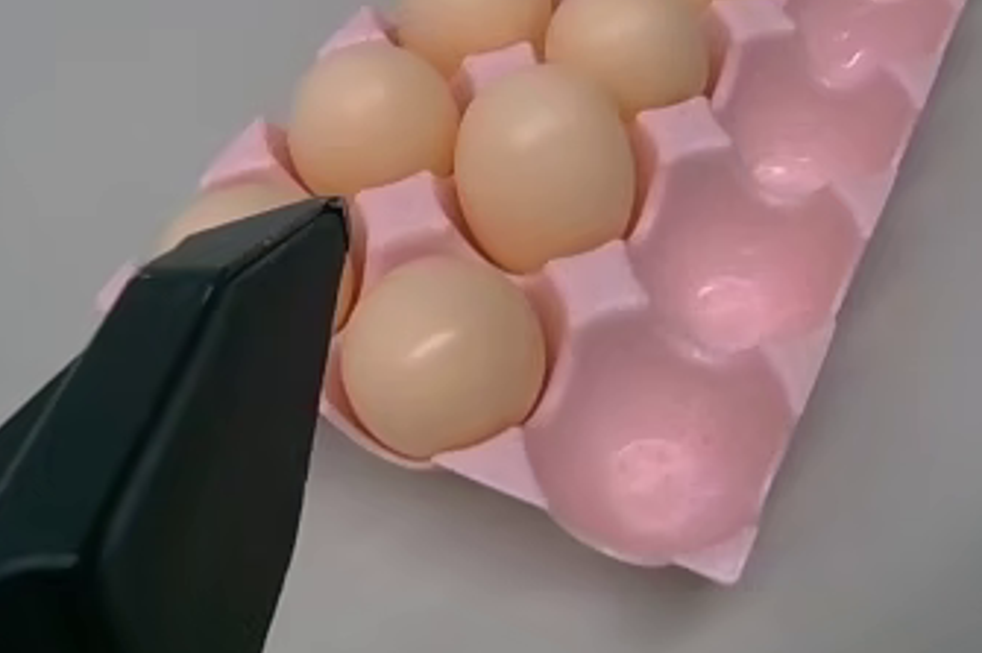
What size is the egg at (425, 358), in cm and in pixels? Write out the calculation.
Real size ≈ 3.7 cm
Endpoints: (343, 386), (537, 322)
Size in pixels = √((537 - 343)² + (386 - 322)²) = 204 px
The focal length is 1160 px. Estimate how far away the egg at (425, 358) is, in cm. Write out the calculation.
Depth = focal length · real size / size in pixels = 1160 · 3.7 / 204 = 21.0 cm
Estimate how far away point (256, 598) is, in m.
0.079
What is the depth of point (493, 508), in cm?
22.6
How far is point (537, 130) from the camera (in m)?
0.234
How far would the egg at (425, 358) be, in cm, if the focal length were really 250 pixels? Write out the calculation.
Depth = focal length · real size / size in pixels = 250 · 3.7 / 204 = 4.5 cm
